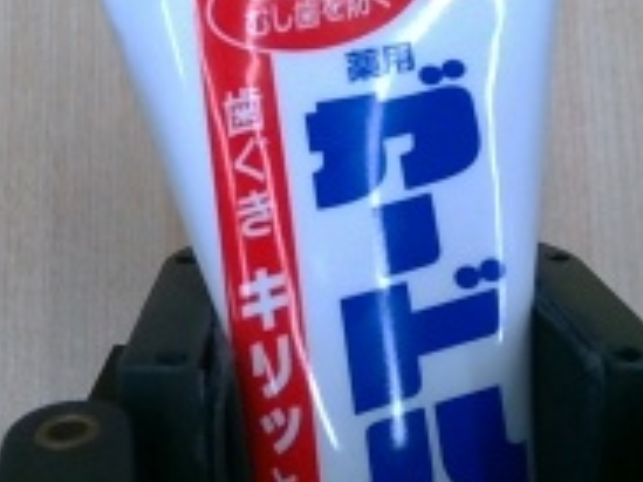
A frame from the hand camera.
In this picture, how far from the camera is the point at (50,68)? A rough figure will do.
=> It's about 14 cm away.
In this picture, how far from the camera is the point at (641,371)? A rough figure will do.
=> It's about 7 cm away.
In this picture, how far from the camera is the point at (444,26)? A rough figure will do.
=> It's about 7 cm away.
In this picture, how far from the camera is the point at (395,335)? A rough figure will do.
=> It's about 8 cm away.
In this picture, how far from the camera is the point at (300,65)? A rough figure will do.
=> It's about 7 cm away.
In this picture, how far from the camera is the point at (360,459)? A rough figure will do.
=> It's about 8 cm away.
